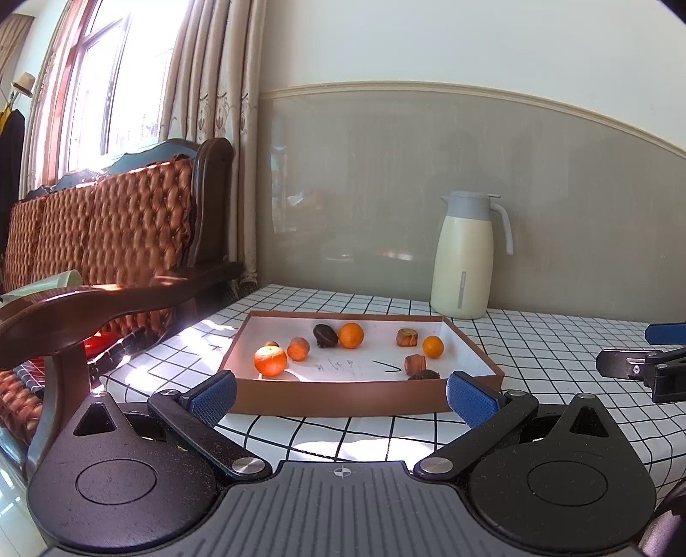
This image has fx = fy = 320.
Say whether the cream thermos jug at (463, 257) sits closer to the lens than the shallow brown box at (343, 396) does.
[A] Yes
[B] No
B
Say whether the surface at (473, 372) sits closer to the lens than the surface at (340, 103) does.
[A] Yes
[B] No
A
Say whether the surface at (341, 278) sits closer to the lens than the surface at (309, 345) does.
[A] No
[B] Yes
A
